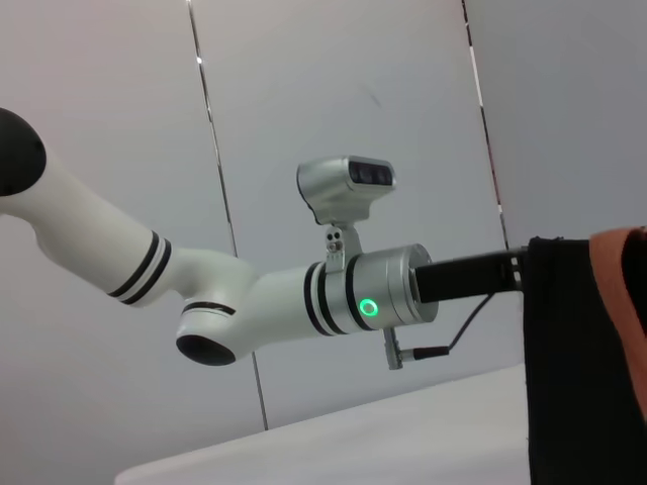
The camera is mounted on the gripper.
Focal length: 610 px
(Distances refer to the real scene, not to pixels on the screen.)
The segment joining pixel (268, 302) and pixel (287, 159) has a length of 37.9 cm.
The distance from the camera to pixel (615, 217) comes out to 72.2 cm.
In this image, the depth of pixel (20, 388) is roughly 78.3 cm.
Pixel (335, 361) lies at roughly 86.5 cm from the camera.
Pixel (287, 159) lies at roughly 84.9 cm from the camera.
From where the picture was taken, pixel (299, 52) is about 85.5 cm away.
